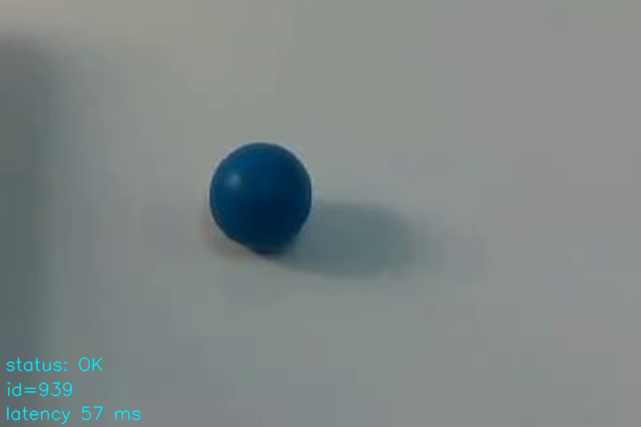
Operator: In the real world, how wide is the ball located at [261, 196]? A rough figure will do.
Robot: 4 cm
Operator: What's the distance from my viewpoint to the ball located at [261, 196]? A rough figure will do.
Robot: 49 cm
